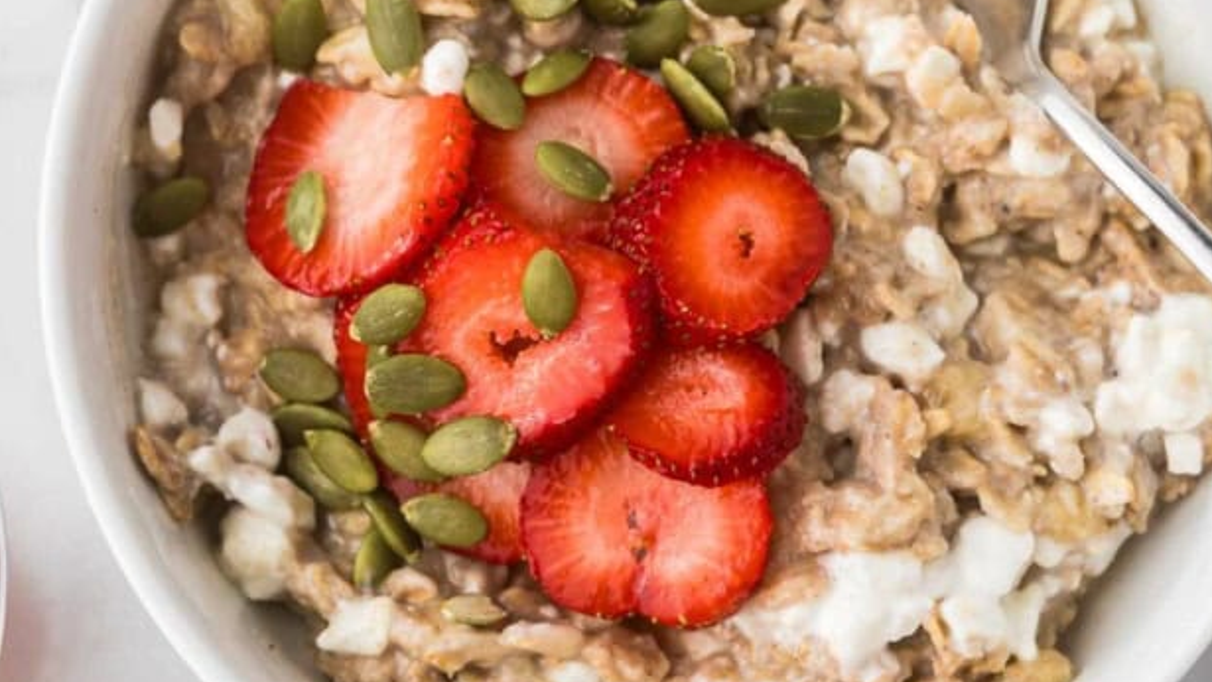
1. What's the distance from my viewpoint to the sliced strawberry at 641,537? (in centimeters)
roughly 43.8 cm
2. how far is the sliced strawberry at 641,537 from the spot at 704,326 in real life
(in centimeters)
roughly 2.7 cm
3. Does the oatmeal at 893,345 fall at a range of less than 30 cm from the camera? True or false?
false
